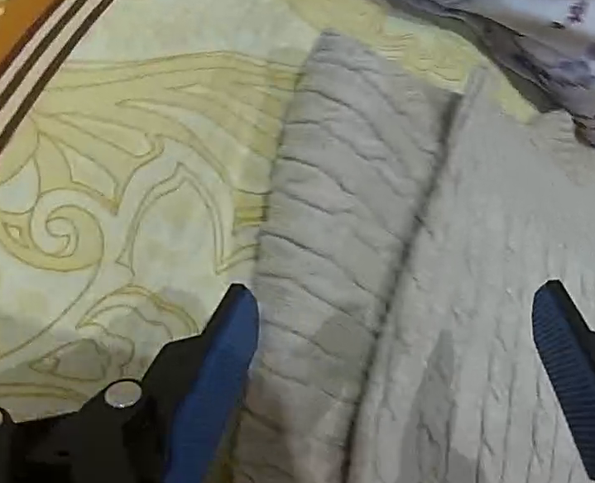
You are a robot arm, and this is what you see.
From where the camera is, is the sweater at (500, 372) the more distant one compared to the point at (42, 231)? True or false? true
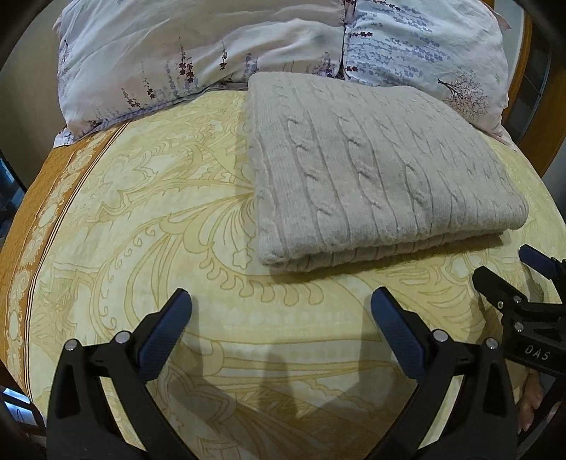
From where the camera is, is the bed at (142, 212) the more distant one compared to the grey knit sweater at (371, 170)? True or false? true
